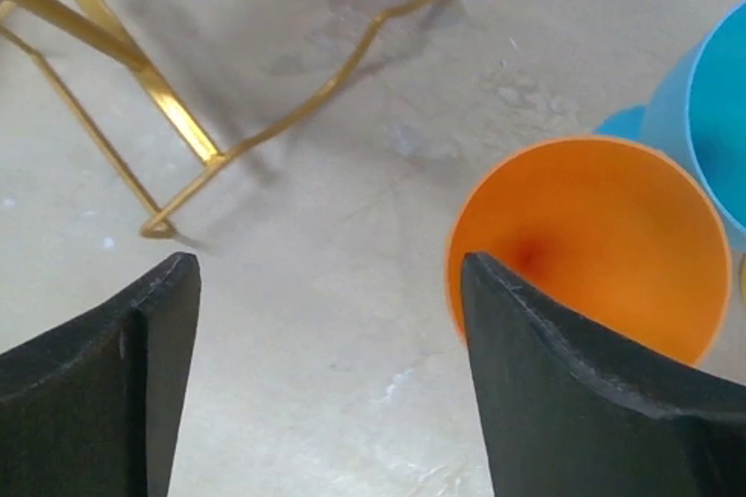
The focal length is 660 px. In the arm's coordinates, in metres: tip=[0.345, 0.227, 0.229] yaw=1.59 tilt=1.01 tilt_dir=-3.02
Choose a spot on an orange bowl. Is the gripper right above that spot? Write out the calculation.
Orange bowl: at (592, 249)
Going straight down, the gripper lands at: (397, 265)
Gap right in the image ≈ 0.088 m
Gap up in the image ≈ 0.006 m
Image right, in the arm's axes = (cos(yaw), sin(yaw)) = (cos(1.59), sin(1.59)) = (-0.019, 1.000)
Image up, in the arm's axes = (-sin(yaw), cos(yaw)) = (-1.000, -0.019)
Move = gap right × image right + gap up × image up = 0.088 × (-0.019, 1.000) + 0.006 × (-1.000, -0.019) = (-0.008, 0.088) m
New position = tip + move = (0.345, 0.227) + (-0.008, 0.088) = (0.337, 0.315) m
Length of the move = √((-0.008)² + 0.088²) = 0.088 m
Lined up (within 0.02 m)? 0.088 ≥ 0.02, so no
